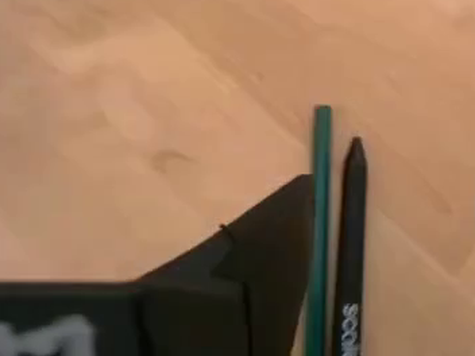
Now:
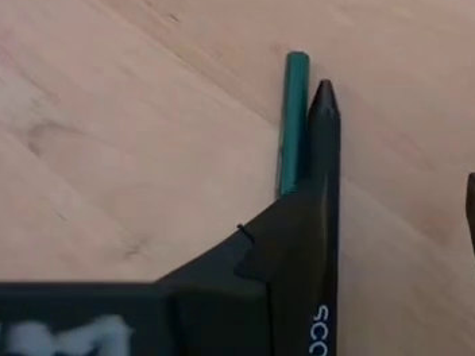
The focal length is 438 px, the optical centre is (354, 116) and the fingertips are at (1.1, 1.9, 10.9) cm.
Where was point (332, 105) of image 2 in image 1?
[361, 156]
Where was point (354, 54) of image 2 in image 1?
[393, 118]
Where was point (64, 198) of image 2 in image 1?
[178, 208]
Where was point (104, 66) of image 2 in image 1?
[210, 111]
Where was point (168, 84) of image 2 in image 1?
[255, 129]
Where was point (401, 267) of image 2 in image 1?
[420, 288]
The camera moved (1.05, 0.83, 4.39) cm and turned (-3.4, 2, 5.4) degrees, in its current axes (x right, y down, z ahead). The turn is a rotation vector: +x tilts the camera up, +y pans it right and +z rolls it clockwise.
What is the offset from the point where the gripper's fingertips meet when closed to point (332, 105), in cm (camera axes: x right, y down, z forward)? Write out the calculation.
In image 1: (361, 156)
Lens distortion: small
Without the rotation = (361, 156) rotated by (3.4, -2, -5.4) degrees = (348, 130)
Shift in y = 130 - 105 = 25 px
Pixels from centre = 130 - 116 = 14 px
Depth = (focal length × move down - pixels from centre × move ahead) / shift = (438 × 0.83 - 14 × 4.39) / 25 = (363.54 - 61.46) / 25 = 302.08 / 25 = 12.1 cm
Right of the camera = (x - centre x) × depth / focal length = (332 - 354) × 12.1 / 438 = -0.6 cm
Down from the camera = (y - centre y) × depth / focal length = (105 - 116) × 12.1 / 438 = -0.3 cm
Offset = (right, down, depth) - fingertips = (-0.6, -0.3, 12.1) - (1.1, 1.9, 10.9) = (-1.7, -2.2, 1.2) cm
Is that point where the fingertips would close? no
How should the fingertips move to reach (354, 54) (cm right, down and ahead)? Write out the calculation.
In image 1: (393, 118)
Lens distortion: small
Without the rotation = (393, 118) rotated by (3.4, -2, -5.4) degrees = (376, 89)
Shift in y = 89 - 54 = 35 px
Pixels from centre = 89 - 116 = -27 px
Depth = (focal length × move down - pixels from centre × move ahead) / shift = (438 × 0.83 - (-27) × 4.39) / 35 = (363.54 - (-118.53)) / 35 = 482.07 / 35 = 13.8 cm
Right of the camera = (x - centre x) × depth / focal length = (354 - 354) × 13.8 / 438 = 0.0 cm
Down from the camera = (y - centre y) × depth / focal length = (54 - 116) × 13.8 / 438 = -2.0 cm
Offset = (right, down, depth) - fingertips = (0.0, -2.0, 13.8) - (1.1, 1.9, 10.9) = (-1.1, -3.9, 2.9) cm
Is that point where the fingertips would close? no
